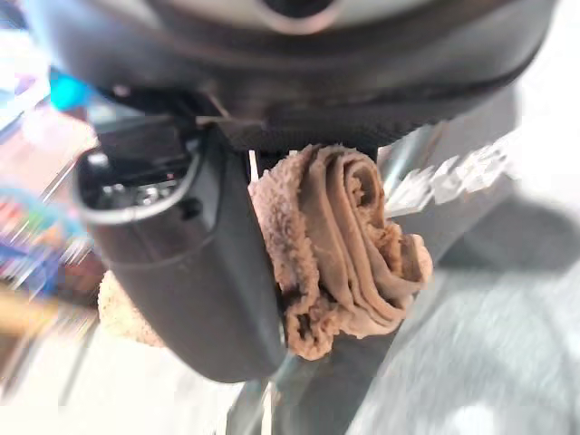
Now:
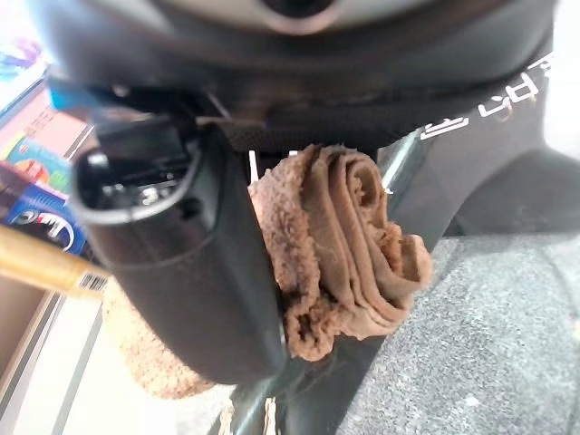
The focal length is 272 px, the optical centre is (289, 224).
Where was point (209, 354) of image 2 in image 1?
on the gripper
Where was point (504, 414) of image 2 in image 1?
out of view
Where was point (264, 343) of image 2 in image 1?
on the gripper
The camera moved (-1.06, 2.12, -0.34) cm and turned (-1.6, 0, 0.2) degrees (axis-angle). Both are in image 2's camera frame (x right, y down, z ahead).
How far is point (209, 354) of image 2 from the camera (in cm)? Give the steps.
Same point in image 1: it moves with the camera, so can't triangulate
Depth by eye ~ 7.6 cm
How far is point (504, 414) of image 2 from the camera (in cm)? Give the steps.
Same point in image 1: out of view, so can't triangulate
Depth by eye ~ 12.3 cm
